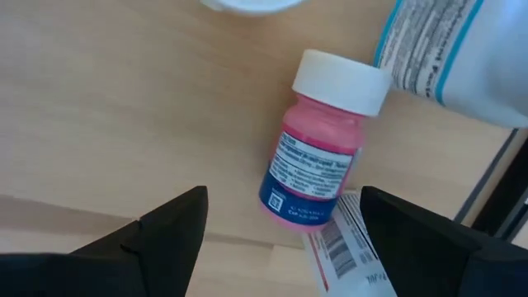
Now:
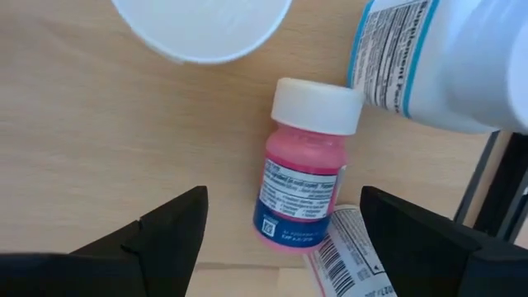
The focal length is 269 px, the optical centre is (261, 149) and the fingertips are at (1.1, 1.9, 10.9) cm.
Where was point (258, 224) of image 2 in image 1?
[264, 197]
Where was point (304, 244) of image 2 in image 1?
[309, 222]
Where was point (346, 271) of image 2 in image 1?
[349, 253]
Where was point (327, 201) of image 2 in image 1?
[339, 182]
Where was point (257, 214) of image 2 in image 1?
[265, 188]
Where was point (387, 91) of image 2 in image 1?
[419, 73]
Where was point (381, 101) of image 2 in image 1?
[411, 83]
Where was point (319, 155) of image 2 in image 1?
[338, 133]
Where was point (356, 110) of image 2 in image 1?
[382, 92]
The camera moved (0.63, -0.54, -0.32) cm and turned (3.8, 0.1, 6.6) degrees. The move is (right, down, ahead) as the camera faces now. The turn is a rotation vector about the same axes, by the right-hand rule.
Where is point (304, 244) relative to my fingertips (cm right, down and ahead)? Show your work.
Same point in image 1: (309, 222)
Lens distortion: small
Without the rotation = (309, 222) rotated by (-3.8, -0.1, -6.6) degrees = (319, 235)
Shift in x = 319 - 304 = 15 px
Pixels from centre = 319 - 261 = 58 px
Depth = (focal length * move right - pixels from centre * move ahead) / shift = (269 * 0.63 - 58 * (-0.32)) / 15 = (169.47 - (-18.56)) / 15 = 188.03 / 15 = 12.5 cm
Right of the camera = (x - centre x) * depth / focal length = (304 - 261) * 12.5 / 269 = 2.0 cm
Down from the camera = (y - centre y) * depth / focal length = (244 - 149) * 12.5 / 269 = 4.4 cm
From the fingertips = (right, down, depth) - fingertips = (2.0, 4.4, 12.5) - (1.1, 1.9, 10.9) = (0.9, 2.5, 1.6) cm
Between the fingers? no
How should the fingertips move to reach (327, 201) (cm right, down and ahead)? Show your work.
Same point in image 1: (339, 182)
Lens distortion: small
Without the rotation = (339, 182) rotated by (-3.8, -0.1, -6.6) degrees = (344, 191)
Shift in x = 344 - 327 = 17 px
Pixels from centre = 344 - 261 = 83 px
Depth = (focal length * move right - pixels from centre * move ahead) / shift = (269 * 0.63 - 83 * (-0.32)) / 17 = (169.47 - (-26.56)) / 17 = 196.03 / 17 = 11.5 cm
Right of the camera = (x - centre x) * depth / focal length = (327 - 261) * 11.5 / 269 = 2.8 cm
Down from the camera = (y - centre y) * depth / focal length = (201 - 149) * 11.5 / 269 = 2.2 cm
From the fingertips = (right, down, depth) - fingertips = (2.8, 2.2, 11.5) - (1.1, 1.9, 10.9) = (1.7, 0.3, 0.6) cm
Between the fingers? yes
